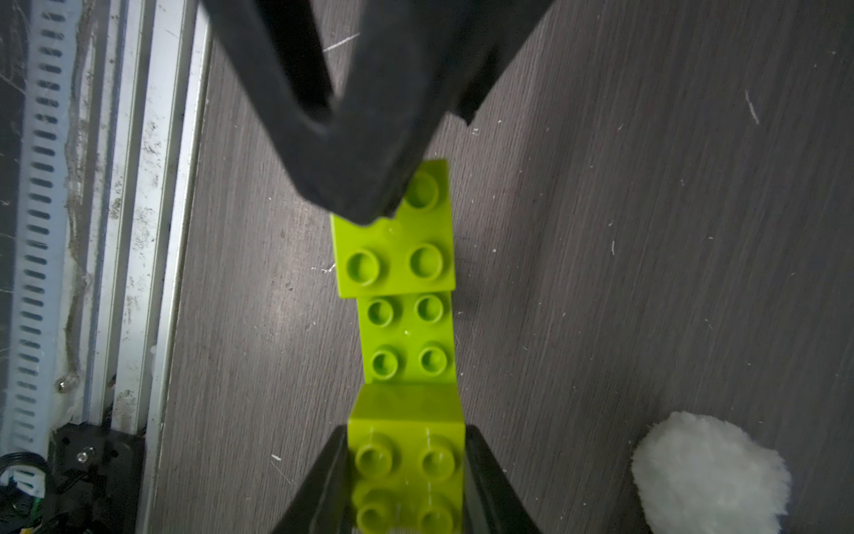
Gripper pointing at the green lego block located at <406, 332> with under 5 cm of offset from its axis? Answer in JSON.
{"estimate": true}
